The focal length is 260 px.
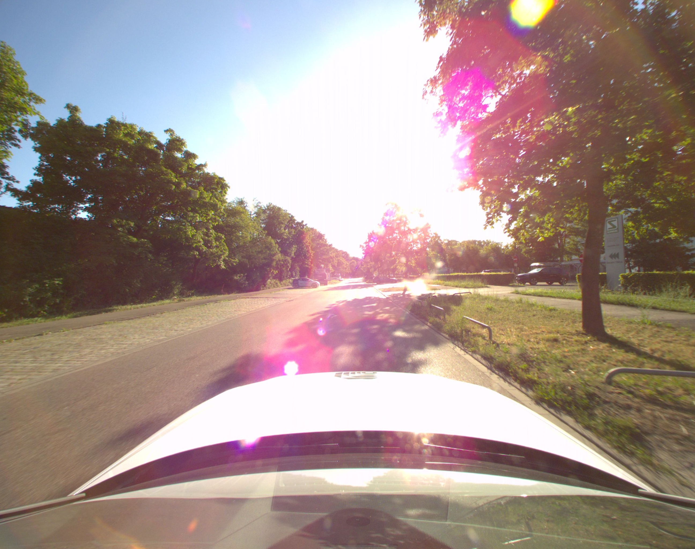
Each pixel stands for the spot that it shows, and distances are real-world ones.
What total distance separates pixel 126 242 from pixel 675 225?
2691 centimetres

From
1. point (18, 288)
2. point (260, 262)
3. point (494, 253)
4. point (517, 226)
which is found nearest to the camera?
point (517, 226)

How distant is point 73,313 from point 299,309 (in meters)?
10.6

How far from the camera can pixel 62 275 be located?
1318 cm

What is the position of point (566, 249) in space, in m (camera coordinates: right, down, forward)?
(32.63, -3.50, 39.52)

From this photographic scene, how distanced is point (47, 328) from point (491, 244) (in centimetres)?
6389

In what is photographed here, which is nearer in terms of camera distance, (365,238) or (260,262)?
(260,262)

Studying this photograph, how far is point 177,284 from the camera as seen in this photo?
1989 centimetres

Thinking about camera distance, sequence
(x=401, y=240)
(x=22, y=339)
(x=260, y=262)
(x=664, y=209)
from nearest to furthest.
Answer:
(x=22, y=339)
(x=664, y=209)
(x=401, y=240)
(x=260, y=262)

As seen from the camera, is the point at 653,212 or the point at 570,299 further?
the point at 653,212

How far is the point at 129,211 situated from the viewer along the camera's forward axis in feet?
59.4

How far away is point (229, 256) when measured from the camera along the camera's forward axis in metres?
25.5

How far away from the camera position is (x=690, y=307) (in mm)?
7750

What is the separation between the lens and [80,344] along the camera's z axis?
22.4ft

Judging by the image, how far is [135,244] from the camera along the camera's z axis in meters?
13.9

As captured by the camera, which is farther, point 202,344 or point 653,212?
point 653,212

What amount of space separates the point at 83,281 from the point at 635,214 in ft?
94.0

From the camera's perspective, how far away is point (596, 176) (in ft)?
14.4

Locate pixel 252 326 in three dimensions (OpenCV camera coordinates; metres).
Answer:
(-3.30, 1.75, 8.55)

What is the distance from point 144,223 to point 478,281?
26.9 metres

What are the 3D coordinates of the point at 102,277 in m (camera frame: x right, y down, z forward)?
(-13.82, 0.27, 14.36)

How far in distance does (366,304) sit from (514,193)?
9630 millimetres

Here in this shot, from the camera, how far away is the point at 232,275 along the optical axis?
27.9 m
